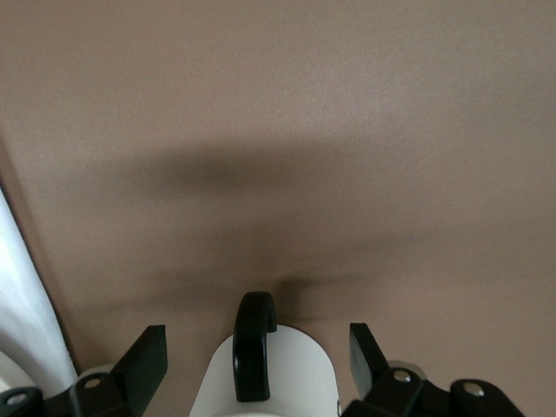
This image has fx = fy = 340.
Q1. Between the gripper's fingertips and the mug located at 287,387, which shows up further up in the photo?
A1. The gripper's fingertips

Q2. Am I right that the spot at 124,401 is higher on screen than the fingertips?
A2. No

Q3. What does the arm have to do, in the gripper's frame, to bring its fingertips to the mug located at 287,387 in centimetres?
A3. Right 1.4 centimeters / down 3.2 centimeters / forward 0.5 centimeters

